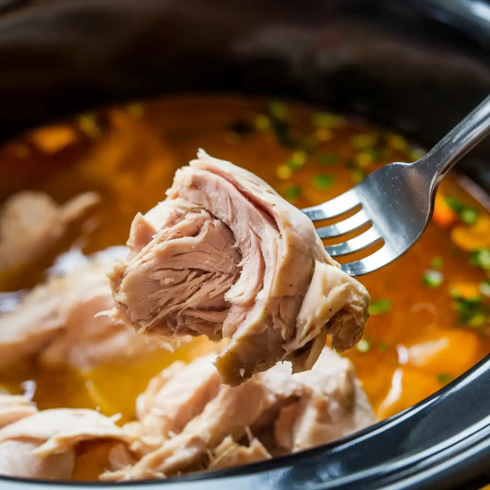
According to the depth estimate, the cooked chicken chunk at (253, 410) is 33.1cm from the camera.
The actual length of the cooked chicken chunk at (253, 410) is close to 9.8cm.
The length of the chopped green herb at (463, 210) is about 1.8cm.
